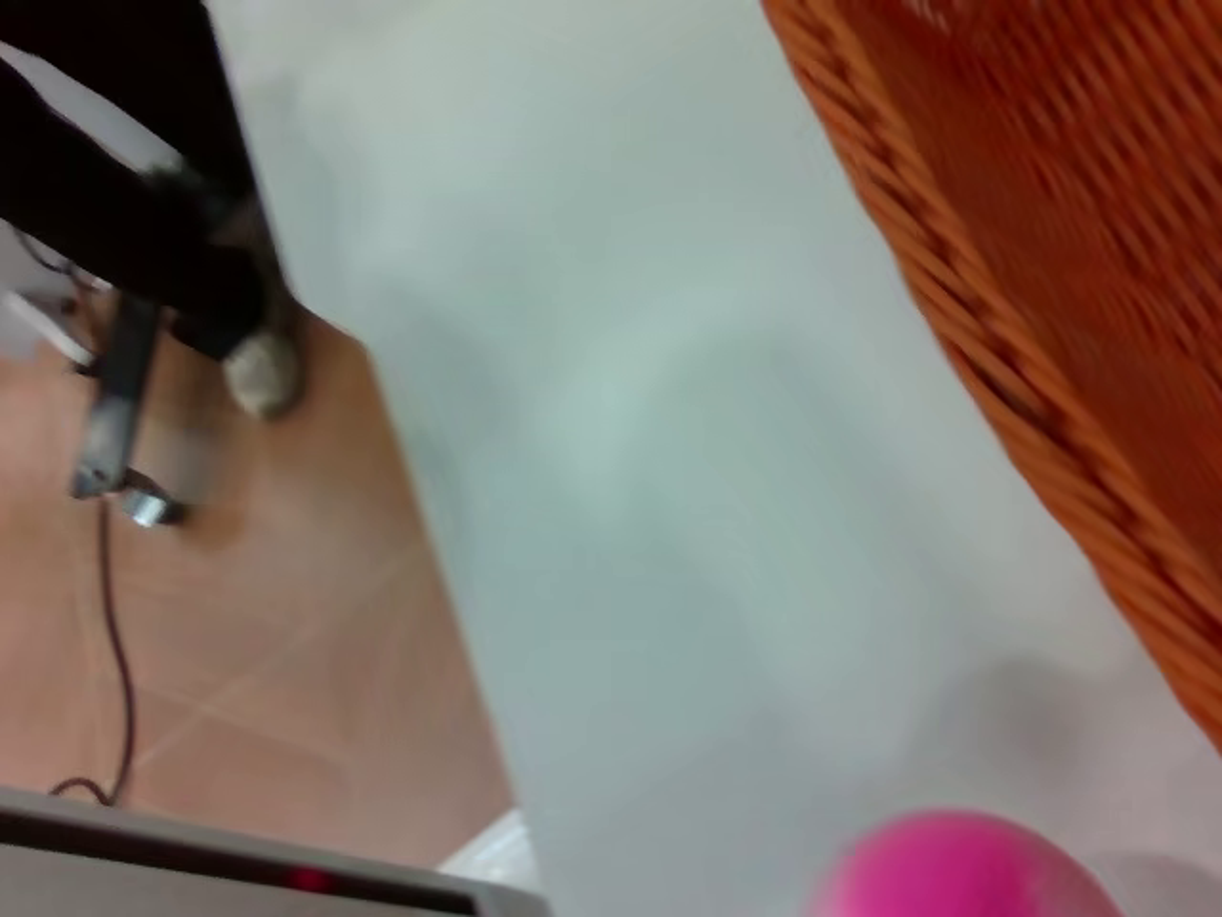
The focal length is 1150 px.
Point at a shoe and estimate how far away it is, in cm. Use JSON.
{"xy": [264, 367], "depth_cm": 185.7}
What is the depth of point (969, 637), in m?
0.28
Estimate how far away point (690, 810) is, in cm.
31.2
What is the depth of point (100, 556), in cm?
203.4
